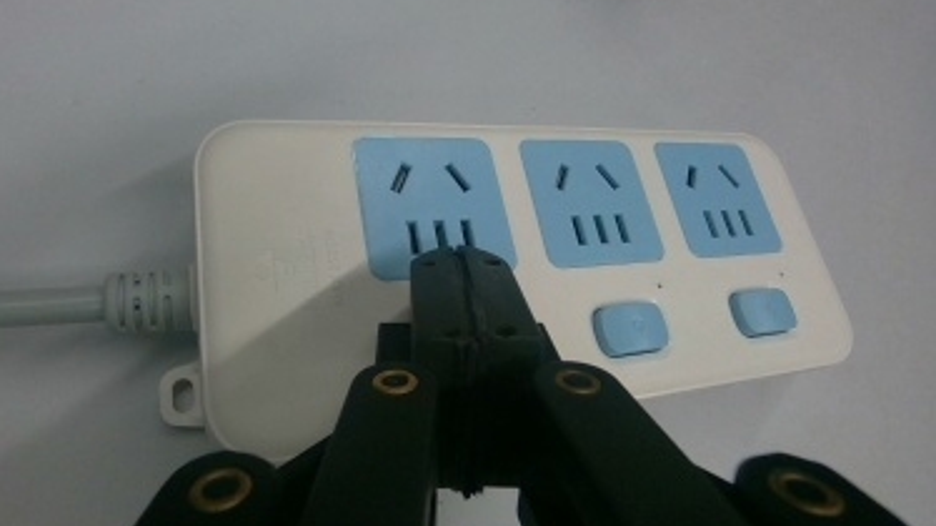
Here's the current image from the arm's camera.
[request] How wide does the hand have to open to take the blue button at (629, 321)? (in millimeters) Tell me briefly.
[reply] Around 11 millimeters, I'd say.
